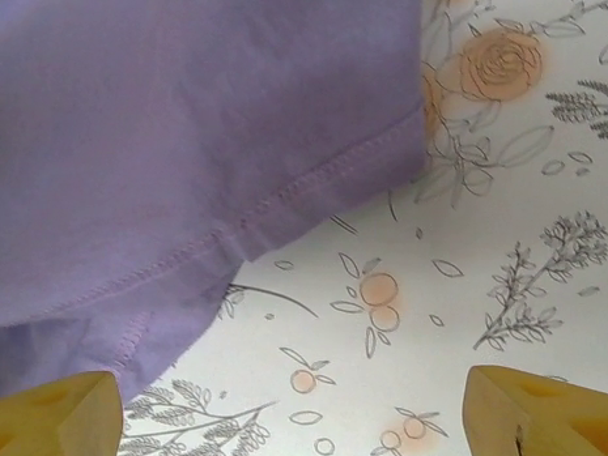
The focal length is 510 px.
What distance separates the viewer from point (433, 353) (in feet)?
0.57

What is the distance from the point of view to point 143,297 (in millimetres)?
189

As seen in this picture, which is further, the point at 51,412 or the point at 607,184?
the point at 607,184

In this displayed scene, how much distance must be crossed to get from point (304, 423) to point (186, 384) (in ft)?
0.16

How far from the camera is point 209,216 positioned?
177 millimetres

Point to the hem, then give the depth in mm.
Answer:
(272, 209), 177 mm

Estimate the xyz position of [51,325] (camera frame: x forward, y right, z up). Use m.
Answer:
(0.203, -0.101, -0.039)

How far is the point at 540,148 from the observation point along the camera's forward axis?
17.0 cm

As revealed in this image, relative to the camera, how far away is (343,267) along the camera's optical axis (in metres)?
0.18

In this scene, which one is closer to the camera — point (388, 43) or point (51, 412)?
point (51, 412)

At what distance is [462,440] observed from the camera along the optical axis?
168mm

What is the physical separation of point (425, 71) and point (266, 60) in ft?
0.19

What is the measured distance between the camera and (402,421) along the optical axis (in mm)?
174

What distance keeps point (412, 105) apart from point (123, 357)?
0.463ft

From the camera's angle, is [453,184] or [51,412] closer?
[51,412]

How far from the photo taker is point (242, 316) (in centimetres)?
19.3

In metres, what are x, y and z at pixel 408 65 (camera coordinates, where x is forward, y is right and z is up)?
(0.168, 0.035, 0.054)

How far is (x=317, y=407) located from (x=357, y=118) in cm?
10.1
